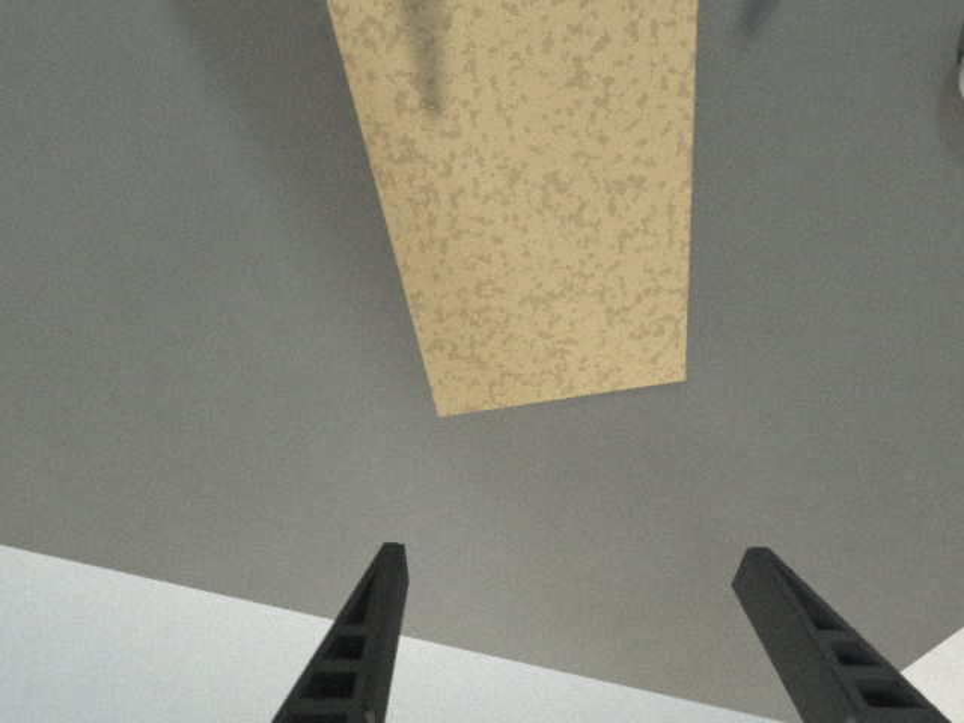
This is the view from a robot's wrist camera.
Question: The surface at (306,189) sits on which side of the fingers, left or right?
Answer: left

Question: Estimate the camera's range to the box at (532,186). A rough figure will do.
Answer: 168mm

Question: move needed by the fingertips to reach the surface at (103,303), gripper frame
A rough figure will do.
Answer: left by 214mm, then up by 25mm, then forward by 125mm

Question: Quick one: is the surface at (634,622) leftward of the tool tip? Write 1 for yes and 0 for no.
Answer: 0

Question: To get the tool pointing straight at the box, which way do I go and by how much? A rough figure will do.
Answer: left by 6mm, then up by 83mm

